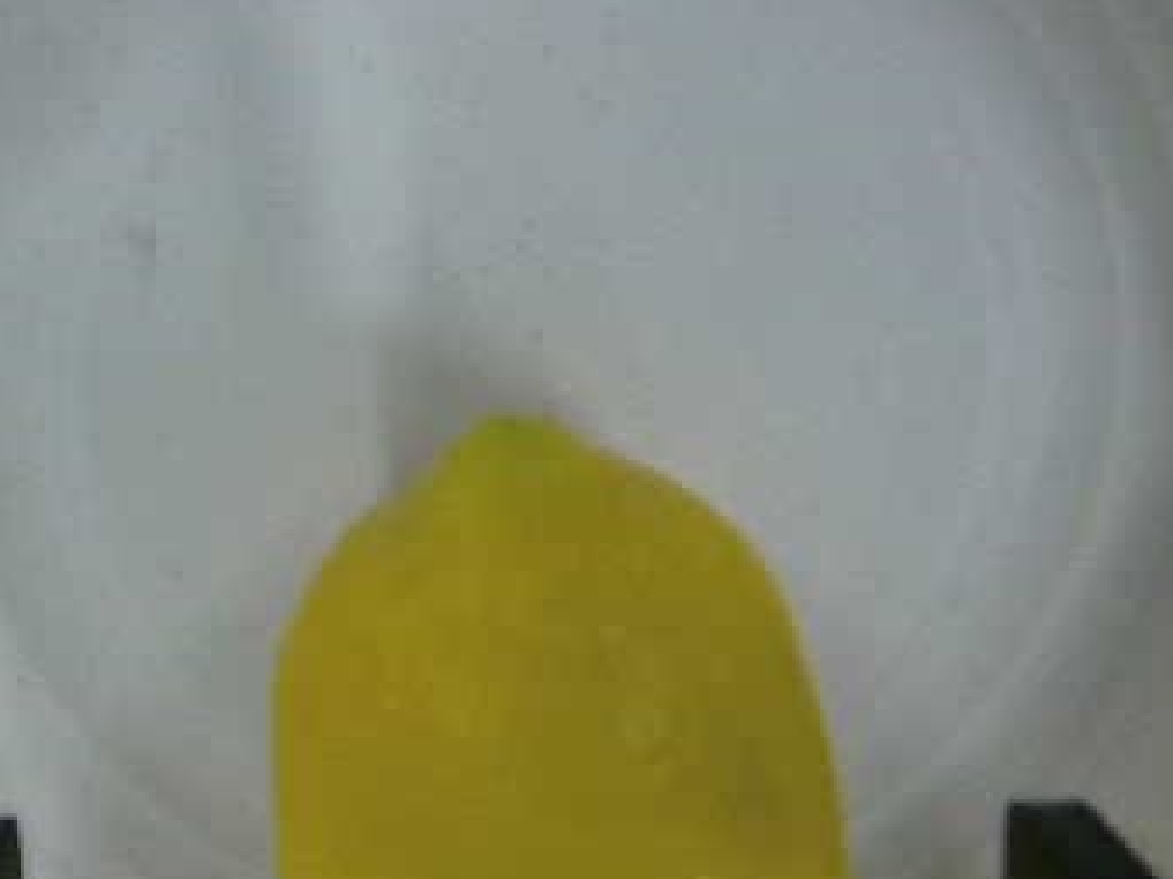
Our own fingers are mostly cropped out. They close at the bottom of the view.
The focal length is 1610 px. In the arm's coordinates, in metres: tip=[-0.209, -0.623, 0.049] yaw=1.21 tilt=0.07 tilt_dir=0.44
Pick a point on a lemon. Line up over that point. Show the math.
Lemon: pixel (565, 839)
Going straight down, the gripper lands at: (502, 845)
Gap right in the image: about 0.004 m
Gap up in the image: about 0.008 m
Image right, in the arm's axes = (cos(yaw), sin(yaw)) = (cos(1.21), sin(1.21)) = (0.353, 0.936)
Image up, in the arm's axes = (-sin(yaw), cos(yaw)) = (-0.936, 0.353)
Move = gap right * image right + gap up * image up = 0.004 * (0.353, 0.936) + 0.008 * (-0.936, 0.353) = (-0.006, 0.007) m
Goal = tip + move = (-0.209, -0.623) + (-0.006, 0.007) = (-0.215, -0.616) m
Distance to move = sqrt((-0.006)^2 + 0.007^2) = 0.009 m
Lined up already (within 0.02 m)? 0.009 < 0.02, so yes
